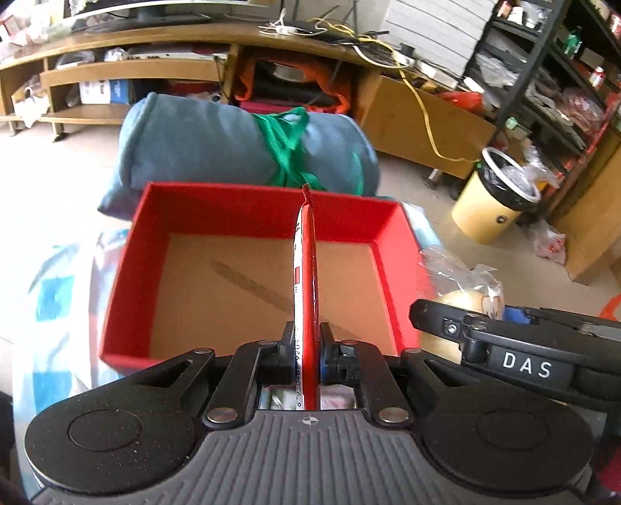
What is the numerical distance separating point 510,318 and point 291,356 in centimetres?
15.5

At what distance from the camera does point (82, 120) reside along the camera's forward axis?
0.647m

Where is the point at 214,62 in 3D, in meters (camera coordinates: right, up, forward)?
(-0.244, 0.508, 0.583)

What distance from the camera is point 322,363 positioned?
10.1 centimetres

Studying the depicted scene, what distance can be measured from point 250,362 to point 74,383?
229mm

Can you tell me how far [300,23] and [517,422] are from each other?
1039 mm

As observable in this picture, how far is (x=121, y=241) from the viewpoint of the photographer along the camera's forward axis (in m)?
0.288

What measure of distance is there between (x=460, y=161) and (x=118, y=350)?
101.0 cm

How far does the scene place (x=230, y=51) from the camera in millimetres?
603

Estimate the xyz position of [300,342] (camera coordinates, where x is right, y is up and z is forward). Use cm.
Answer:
(-0.4, -3.0, 10.7)

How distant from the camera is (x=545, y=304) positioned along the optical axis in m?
0.868

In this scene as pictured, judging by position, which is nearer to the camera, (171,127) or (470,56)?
(171,127)

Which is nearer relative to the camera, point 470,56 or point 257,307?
point 257,307

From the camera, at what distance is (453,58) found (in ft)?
2.765

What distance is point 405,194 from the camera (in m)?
0.974

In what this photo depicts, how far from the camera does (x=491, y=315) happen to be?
0.146 meters
